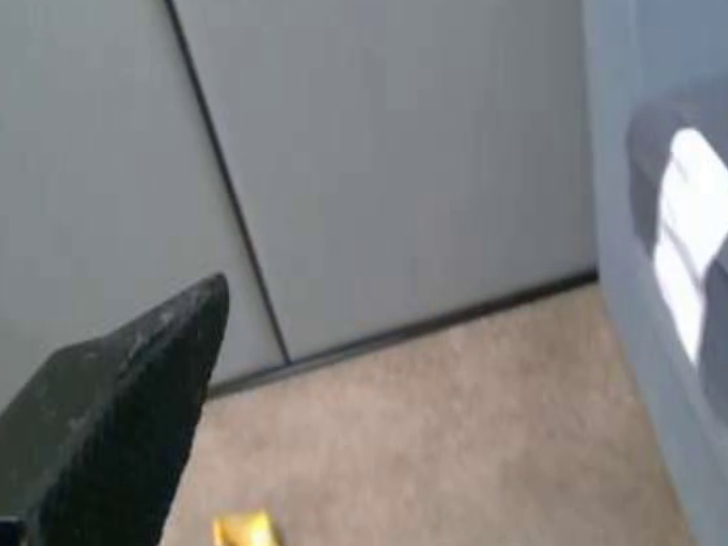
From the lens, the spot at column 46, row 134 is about 28.2 inches away.
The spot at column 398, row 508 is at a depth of 26.4 inches.
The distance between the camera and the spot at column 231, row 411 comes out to 33.5 inches.
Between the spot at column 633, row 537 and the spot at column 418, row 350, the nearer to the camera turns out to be the spot at column 633, row 537.
